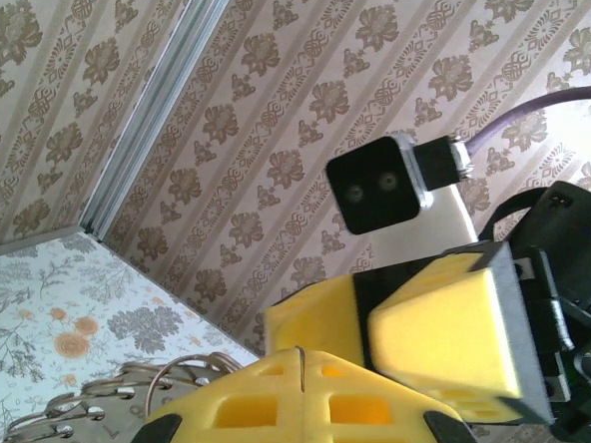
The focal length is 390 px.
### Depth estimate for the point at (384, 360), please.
About 0.094 m

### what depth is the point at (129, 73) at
About 0.606 m

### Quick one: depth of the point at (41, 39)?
About 0.437 m

